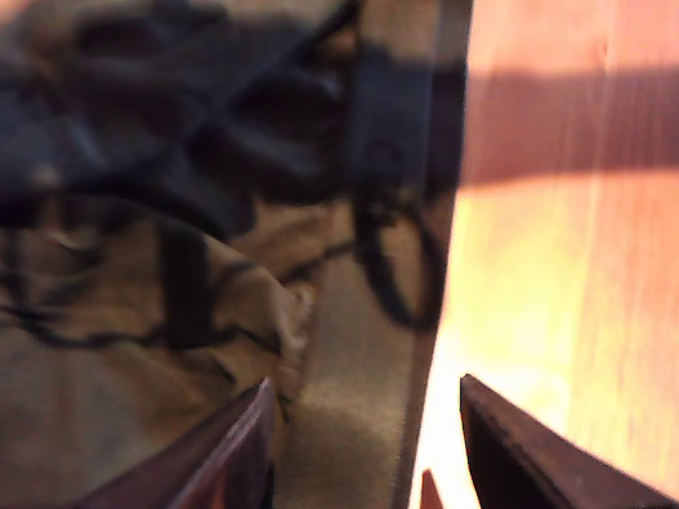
(1) I'd like to know which is nearer the camera: the point at (157, 494) or the point at (83, 302).
Solution: the point at (157, 494)
(2) Tell me if the underwear near (119, 273) is nearer to the camera than 40 cm. Answer yes or no.
Solution: yes
(3) Tell me how far it is between the point at (299, 375) and the underwear near (119, 273).
Solution: 7.0 cm
(4) Please tell me the depth of the point at (655, 184) as seen from the camera.
Solution: 21.5 cm
(5) Taking depth into account, what's the distance between the point at (83, 302) and the point at (143, 195)?
Solution: 4.4 cm
